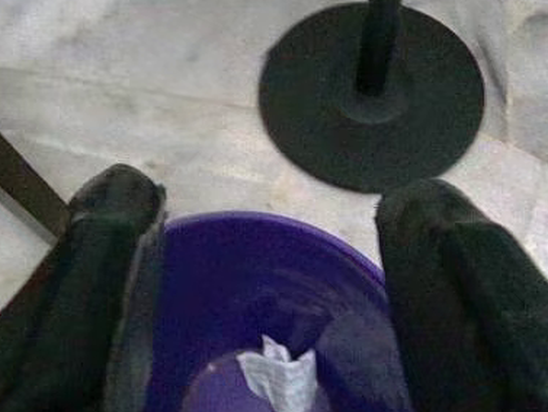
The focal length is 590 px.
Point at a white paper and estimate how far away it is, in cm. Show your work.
Pixel: (282, 380)
Opposite edges: (240, 367), (315, 389)
Size in the image = √((315 − 240)² + (389 − 367)²) = 78 px
Physical size ≈ 8.2 cm
Distance from the camera = focal length × physical size / size in the image = 590 × 8.2 / 78 = 62.0 cm
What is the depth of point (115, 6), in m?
0.892
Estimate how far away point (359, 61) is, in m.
0.732
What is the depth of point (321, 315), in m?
0.512
